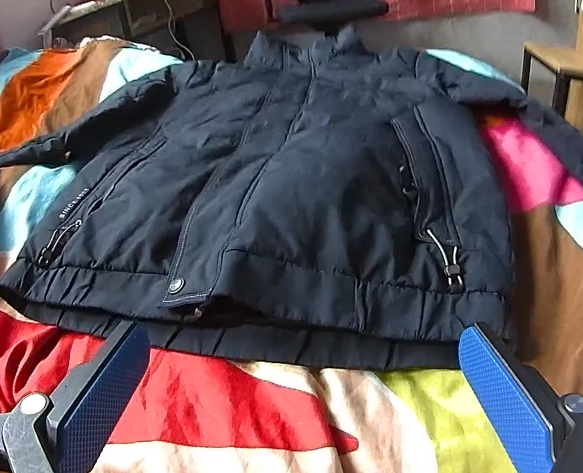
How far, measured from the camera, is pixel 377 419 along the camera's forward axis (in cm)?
22.5

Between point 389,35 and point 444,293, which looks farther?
point 389,35

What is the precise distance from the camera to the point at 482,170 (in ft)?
1.118

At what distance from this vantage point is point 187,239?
1.014 feet

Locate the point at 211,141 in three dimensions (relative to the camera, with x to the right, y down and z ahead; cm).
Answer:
(-10.0, -11.7, 44.4)

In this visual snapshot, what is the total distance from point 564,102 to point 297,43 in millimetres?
1460

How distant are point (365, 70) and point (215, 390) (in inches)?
23.36

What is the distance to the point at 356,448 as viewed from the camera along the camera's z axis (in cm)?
20.7

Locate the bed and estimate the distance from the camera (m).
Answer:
(250, 451), 0.196 m

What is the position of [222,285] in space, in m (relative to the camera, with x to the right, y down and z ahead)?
(-0.047, 0.033, 0.248)

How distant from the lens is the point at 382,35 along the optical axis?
1.840 metres

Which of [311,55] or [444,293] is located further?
[311,55]

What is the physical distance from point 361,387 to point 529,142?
370 mm

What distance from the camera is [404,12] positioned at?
5.560 ft

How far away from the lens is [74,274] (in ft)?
1.002

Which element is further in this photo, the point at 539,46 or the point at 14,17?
the point at 539,46

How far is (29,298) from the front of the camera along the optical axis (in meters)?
0.297

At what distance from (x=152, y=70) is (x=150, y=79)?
0.141 m
